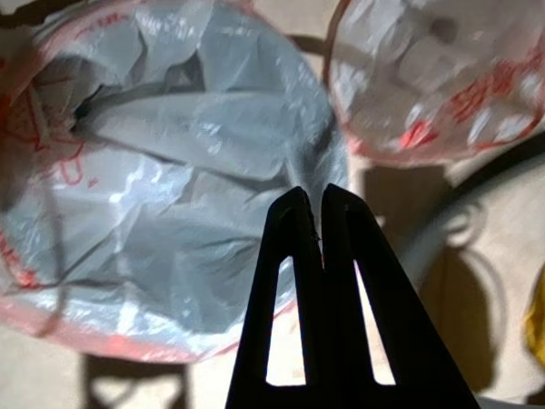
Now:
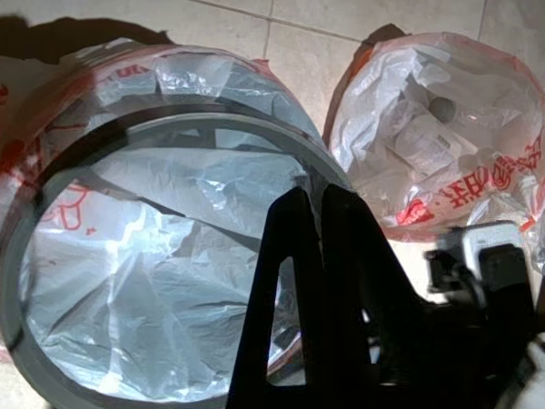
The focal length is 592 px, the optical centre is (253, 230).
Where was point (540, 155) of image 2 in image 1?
[542, 56]
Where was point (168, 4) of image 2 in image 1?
out of view
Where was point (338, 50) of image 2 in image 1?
out of view
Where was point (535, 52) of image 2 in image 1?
out of view
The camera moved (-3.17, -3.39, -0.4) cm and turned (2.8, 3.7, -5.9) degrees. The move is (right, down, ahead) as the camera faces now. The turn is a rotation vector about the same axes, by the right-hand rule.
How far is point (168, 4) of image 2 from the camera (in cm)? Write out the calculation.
In image 1: out of view, so can't triangulate
Estimated depth ≈ 67.3 cm
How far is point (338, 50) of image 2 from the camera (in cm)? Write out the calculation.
In image 1: out of view, so can't triangulate
Estimated depth ≈ 74.7 cm
